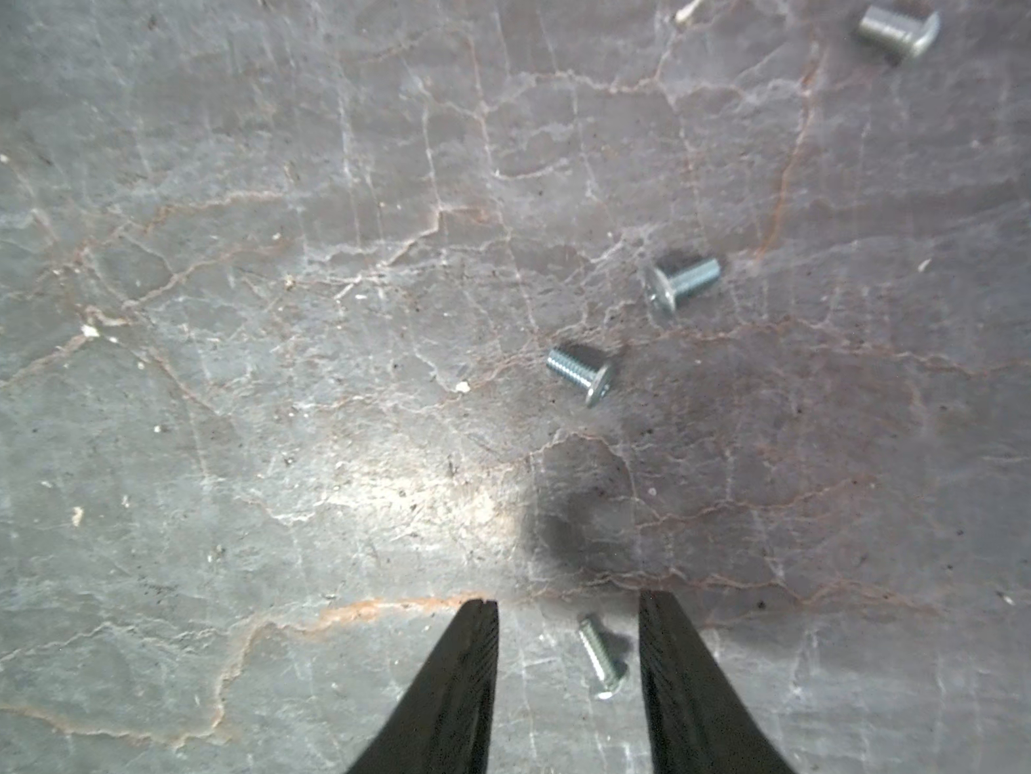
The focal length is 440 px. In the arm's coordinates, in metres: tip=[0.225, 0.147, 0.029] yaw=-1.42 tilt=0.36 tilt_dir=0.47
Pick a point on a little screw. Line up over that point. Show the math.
Little screw: at (610, 674)
Going straight down, the gripper lands at: (580, 574)
Gap right in the picture ≈ 0.008 m
Gap up in the picture ≈ -0.026 m
Picture right, in the arm's axes = (cos(yaw), sin(yaw)) = (cos(-1.42), sin(-1.42)) = (0.150, -0.989)
Picture up, in the arm's axes = (-sin(yaw), cos(yaw)) = (0.989, 0.150)
Move = gap right × picture right + gap up × picture up = 0.008 × (0.150, -0.989) + (-0.026) × (0.989, 0.150) = (-0.025, -0.012) m
New position = tip + move = (0.225, 0.147) + (-0.025, -0.012) = (0.200, 0.135) m
Length of the move = √((-0.025)² + (-0.012)²) = 0.028 m
Already lined up (within 0.02 m)? 0.028 ≥ 0.02, so no
